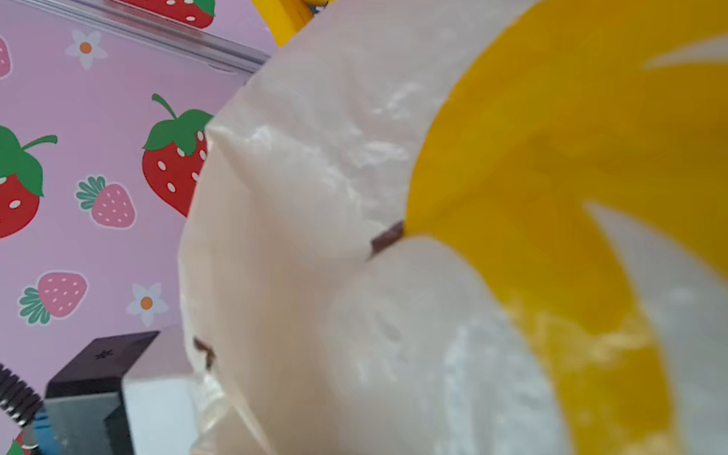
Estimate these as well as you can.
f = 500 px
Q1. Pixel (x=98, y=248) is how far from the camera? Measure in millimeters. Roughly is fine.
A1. Roughly 691 millimetres.

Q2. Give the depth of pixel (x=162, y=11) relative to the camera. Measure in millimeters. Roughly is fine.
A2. About 740 millimetres.

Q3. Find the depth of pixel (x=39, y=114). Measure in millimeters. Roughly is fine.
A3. Its depth is about 672 millimetres.

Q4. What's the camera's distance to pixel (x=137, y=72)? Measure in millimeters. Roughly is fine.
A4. Around 752 millimetres.

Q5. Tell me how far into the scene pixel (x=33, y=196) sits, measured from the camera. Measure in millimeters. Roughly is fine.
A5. 655 millimetres, roughly.

